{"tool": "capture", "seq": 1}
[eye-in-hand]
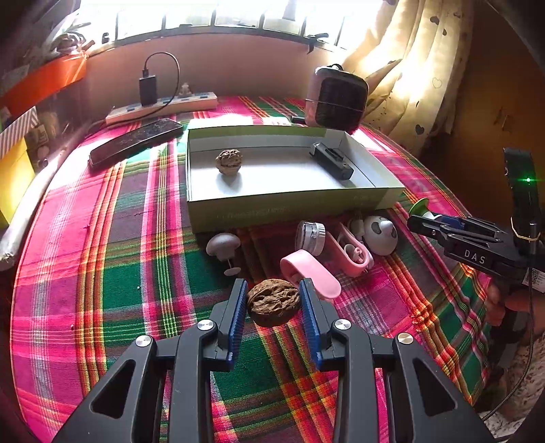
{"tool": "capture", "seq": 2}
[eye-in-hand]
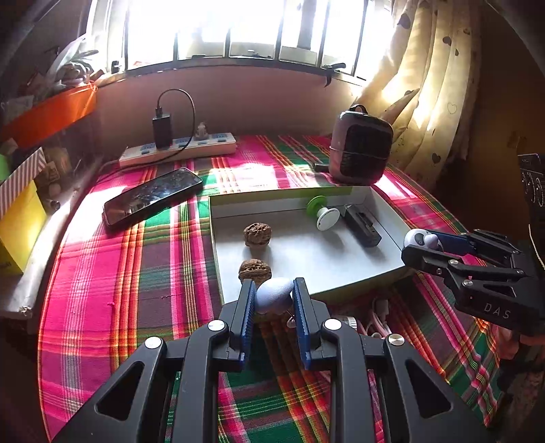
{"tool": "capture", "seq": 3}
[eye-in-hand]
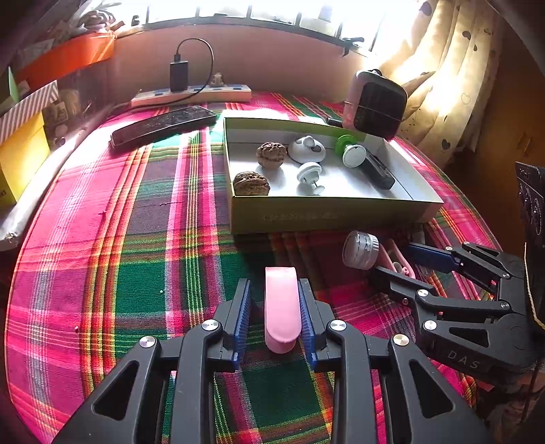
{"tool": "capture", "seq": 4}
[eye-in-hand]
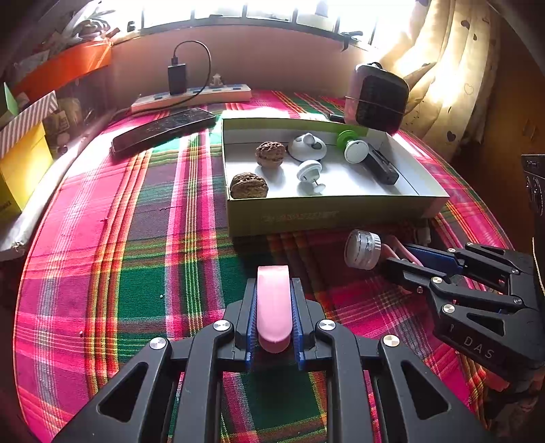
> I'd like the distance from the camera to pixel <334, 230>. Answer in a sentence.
It's 16.7 cm away.
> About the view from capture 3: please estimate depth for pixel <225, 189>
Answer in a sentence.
It's 18.3 cm away.
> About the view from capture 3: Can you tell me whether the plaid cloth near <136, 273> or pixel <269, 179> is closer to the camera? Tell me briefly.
The plaid cloth near <136, 273>.
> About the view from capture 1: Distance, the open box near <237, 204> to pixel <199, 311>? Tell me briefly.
Just about 8.3 cm.
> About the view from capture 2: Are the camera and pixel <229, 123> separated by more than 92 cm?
no
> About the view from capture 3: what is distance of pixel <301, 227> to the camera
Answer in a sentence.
Its depth is about 16.0 cm.
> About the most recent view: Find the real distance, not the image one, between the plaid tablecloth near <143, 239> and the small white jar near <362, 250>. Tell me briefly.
Around 16.0 cm.
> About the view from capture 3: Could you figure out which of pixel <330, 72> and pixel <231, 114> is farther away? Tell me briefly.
Pixel <330, 72>, by depth.
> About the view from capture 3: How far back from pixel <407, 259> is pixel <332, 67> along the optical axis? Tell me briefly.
Something like 30.9 cm.
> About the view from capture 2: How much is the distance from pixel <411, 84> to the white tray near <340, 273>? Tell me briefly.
66.5 cm or so.
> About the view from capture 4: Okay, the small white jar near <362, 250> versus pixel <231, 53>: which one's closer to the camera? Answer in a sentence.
I'd say the small white jar near <362, 250>.
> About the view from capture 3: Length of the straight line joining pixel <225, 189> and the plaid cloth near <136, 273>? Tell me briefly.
Around 10.4 cm.
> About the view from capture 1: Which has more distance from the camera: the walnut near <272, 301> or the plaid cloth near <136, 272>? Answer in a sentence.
It's the plaid cloth.
